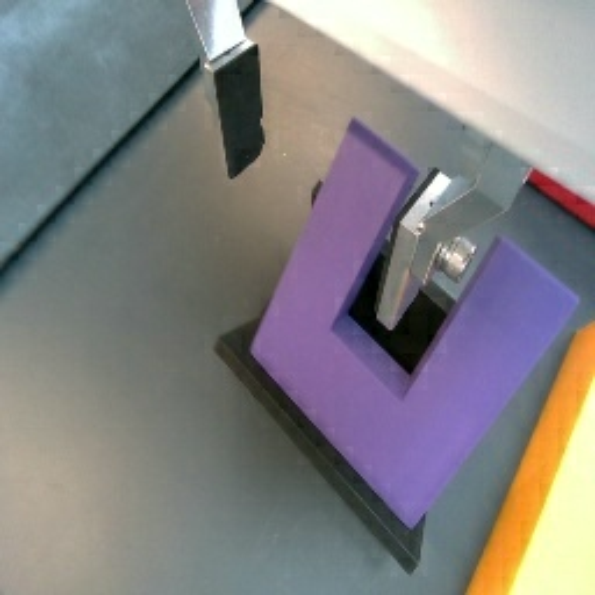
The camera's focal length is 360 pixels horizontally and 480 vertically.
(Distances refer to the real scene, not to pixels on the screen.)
Between the spot at pixel x=586, y=226 and the spot at pixel x=363, y=310, how far is it? Tell me briefly.
Estimated: 6.5 in.
Is the spot at pixel x=586, y=226 less than 7 in out from the lens? Answer yes or no.
no
Please tell me the depth of the spot at pixel x=142, y=505 as seen from the camera. Answer in a sentence.
The camera is 7.8 in from the spot at pixel x=142, y=505.
